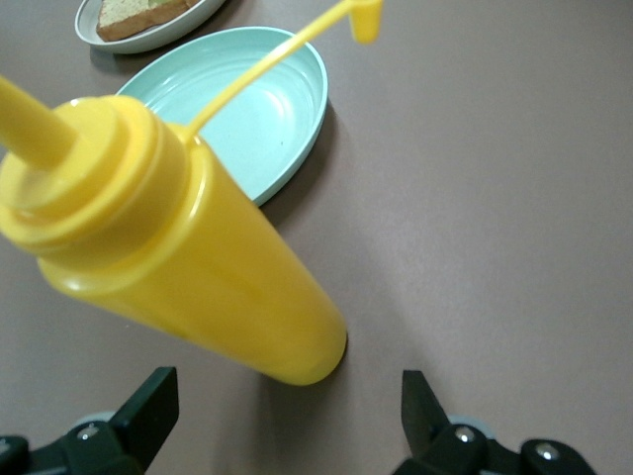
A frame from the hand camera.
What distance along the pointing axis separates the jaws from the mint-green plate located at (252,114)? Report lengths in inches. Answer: Approx. 5.6 in.
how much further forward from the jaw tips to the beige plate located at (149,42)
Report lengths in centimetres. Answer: Approx. 22.8 cm.
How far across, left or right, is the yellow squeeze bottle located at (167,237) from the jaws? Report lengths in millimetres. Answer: Left 20 mm.
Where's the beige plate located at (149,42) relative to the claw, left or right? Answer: Left.
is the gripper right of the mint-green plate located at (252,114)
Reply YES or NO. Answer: YES.
